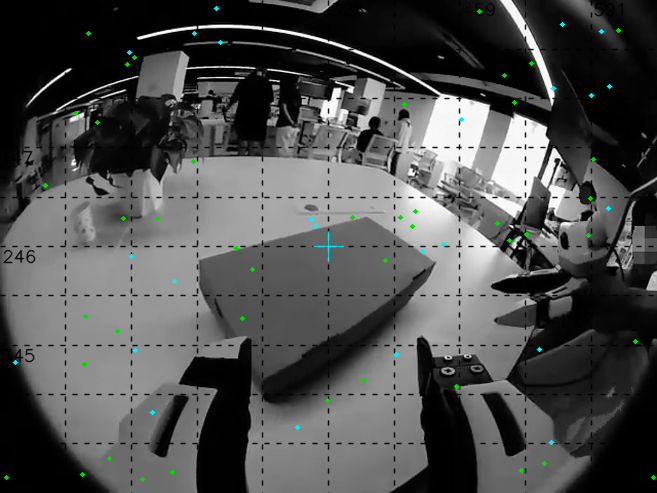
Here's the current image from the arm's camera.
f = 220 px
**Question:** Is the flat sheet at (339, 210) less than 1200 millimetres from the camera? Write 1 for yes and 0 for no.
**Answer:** 1

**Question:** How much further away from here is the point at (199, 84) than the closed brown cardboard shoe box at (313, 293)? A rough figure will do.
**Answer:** 3567 millimetres.

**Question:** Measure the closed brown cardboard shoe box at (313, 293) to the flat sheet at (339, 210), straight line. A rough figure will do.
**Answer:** 435 millimetres.

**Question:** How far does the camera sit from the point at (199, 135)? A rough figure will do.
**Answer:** 430 millimetres.

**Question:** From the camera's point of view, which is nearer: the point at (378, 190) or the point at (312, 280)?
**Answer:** The point at (312, 280).

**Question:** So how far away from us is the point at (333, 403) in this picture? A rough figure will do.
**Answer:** 198 millimetres.

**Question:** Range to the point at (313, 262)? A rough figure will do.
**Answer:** 257 millimetres.

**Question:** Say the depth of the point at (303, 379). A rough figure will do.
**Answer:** 216 millimetres.

